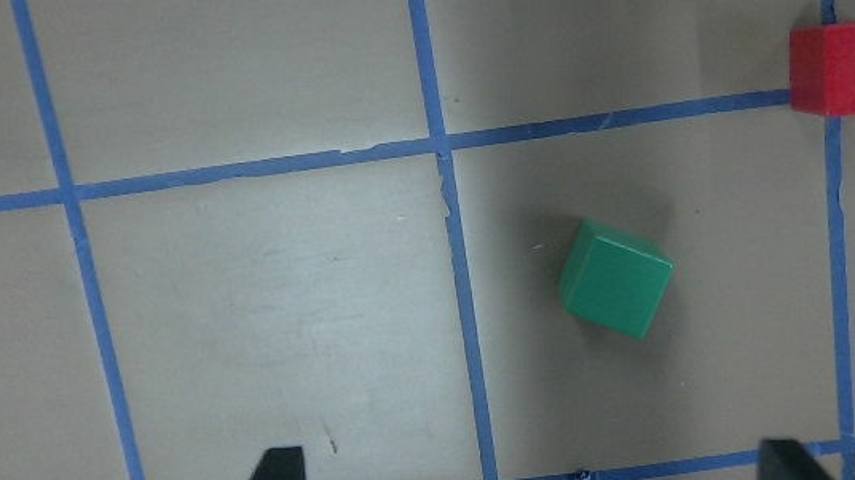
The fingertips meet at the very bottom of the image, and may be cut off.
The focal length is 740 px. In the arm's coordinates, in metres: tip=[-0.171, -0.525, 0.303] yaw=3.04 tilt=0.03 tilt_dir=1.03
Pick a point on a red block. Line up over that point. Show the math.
Red block: pixel (849, 67)
Where the gripper would land: (497, 218)
Error right in the image ≈ 0.190 m
Error up in the image ≈ 0.087 m
Image right, in the arm's axes = (cos(yaw), sin(yaw)) = (cos(3.04), sin(3.04)) = (-0.995, 0.101)
Image up, in the arm's axes = (-sin(yaw), cos(yaw)) = (-0.101, -0.995)
Move = error right × image right + error up × image up = 0.190 × (-0.995, 0.101) + 0.087 × (-0.101, -0.995) = (-0.198, -0.067) m
New position = tip + move = (-0.171, -0.525) + (-0.198, -0.067) = (-0.369, -0.592) m
Length of the move = √((-0.198)² + (-0.067)²) = 0.209 m
Lined up to begin with (within 0.02 m)? 0.209 ≥ 0.02, so no
